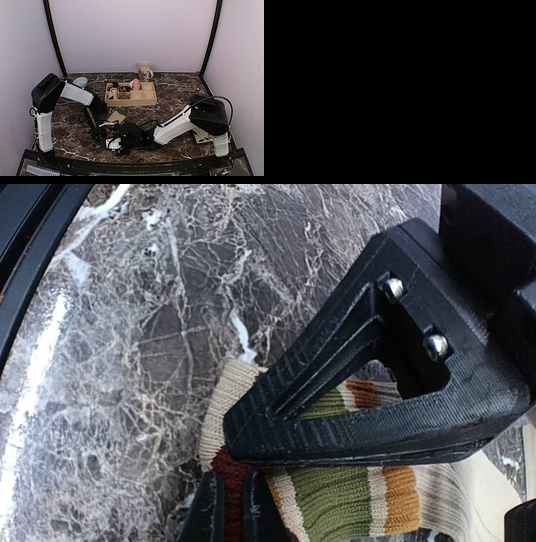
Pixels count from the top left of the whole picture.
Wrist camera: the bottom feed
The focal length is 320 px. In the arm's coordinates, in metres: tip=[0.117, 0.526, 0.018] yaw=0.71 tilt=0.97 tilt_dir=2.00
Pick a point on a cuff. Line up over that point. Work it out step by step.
Cuff: at (345, 502)
Going straight down, the gripper lands at: (233, 485)
Offset right in the image ≈ 0.041 m
Offset up in the image ≈ -0.010 m
Image right, in the arm's axes = (cos(yaw), sin(yaw)) = (cos(0.71), sin(0.71)) = (0.758, 0.652)
Image up, in the arm's axes = (-sin(yaw), cos(yaw)) = (-0.652, 0.758)
Move = offset right * image right + offset up * image up = 0.041 * (0.758, 0.652) + (-0.010) * (-0.652, 0.758) = (0.038, 0.019) m
New position = tip + move = (0.117, 0.526) + (0.038, 0.019) = (0.155, 0.545) m
Length of the move = sqrt(0.038^2 + 0.019^2) = 0.042 m
Lined up before the move (within 0.02 m)? 0.042 >= 0.02, so no
